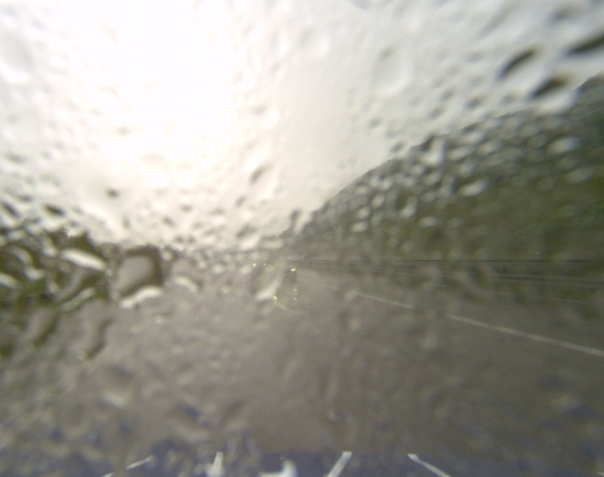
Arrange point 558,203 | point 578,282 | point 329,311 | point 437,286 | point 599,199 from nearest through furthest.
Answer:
point 329,311
point 578,282
point 437,286
point 599,199
point 558,203

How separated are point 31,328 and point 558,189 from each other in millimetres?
75962

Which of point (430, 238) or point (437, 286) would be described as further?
point (430, 238)

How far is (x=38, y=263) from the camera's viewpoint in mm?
19462

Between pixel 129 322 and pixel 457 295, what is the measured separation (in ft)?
48.4

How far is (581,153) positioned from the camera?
8488cm

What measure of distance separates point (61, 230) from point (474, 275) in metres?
30.4

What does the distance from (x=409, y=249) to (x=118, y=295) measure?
6917 centimetres

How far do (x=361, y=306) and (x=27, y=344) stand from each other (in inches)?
328

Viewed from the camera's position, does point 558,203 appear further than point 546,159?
No

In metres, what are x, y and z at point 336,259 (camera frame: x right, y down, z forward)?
(3.16, 2.63, 44.95)

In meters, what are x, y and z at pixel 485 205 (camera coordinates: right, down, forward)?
(33.13, -5.72, 82.42)

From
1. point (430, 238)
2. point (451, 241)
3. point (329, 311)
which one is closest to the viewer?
point (329, 311)

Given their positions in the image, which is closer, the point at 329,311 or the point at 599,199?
the point at 329,311

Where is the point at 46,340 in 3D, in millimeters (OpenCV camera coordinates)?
(-5703, 2250, 7153)

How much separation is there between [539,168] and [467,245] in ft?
101

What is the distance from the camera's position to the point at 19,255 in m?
18.9

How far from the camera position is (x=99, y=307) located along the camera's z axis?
12.9m

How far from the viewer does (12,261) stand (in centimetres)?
1719

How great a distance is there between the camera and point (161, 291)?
64.0ft

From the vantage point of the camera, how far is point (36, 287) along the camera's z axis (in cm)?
1599

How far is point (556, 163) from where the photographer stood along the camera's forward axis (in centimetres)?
7913

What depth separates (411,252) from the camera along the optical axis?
77.6m
